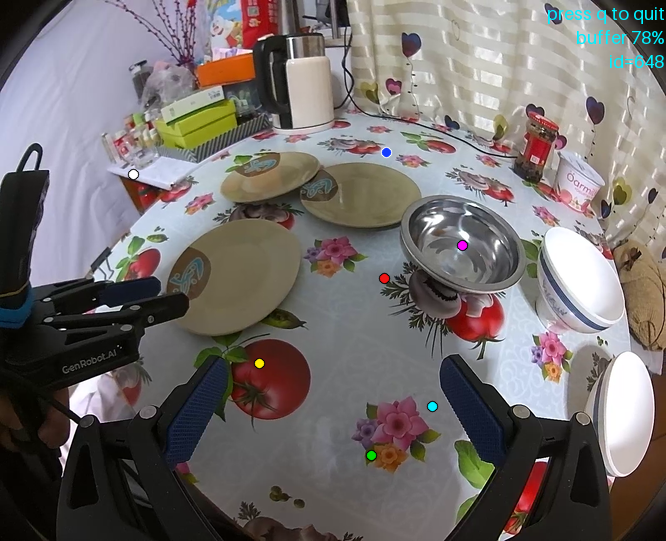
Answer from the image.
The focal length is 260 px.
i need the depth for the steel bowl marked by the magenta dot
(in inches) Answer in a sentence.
The steel bowl marked by the magenta dot has a depth from the camera of 10.0 inches.
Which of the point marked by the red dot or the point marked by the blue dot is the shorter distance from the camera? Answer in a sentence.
Measured from the camera, the closer of the point marked by the red dot and the point marked by the blue dot is the point marked by the red dot.
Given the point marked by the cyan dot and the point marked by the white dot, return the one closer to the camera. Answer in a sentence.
In the comparison between the point marked by the cyan dot and the point marked by the white dot, the closer to the camera is the point marked by the cyan dot.
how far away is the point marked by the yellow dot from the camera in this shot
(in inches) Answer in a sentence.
Along the camera's viewing axis, the point marked by the yellow dot is 7.7 inches out.
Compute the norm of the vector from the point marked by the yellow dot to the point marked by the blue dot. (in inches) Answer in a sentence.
The straight-line distance between the point marked by the yellow dot and the point marked by the blue dot is 15.4 inches.
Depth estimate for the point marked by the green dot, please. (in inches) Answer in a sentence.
The distance from the camera to the point marked by the green dot is 5.8 inches.
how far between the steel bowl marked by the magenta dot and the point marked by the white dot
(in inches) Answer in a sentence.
From the steel bowl marked by the magenta dot to the point marked by the white dot it is 32.0 inches.
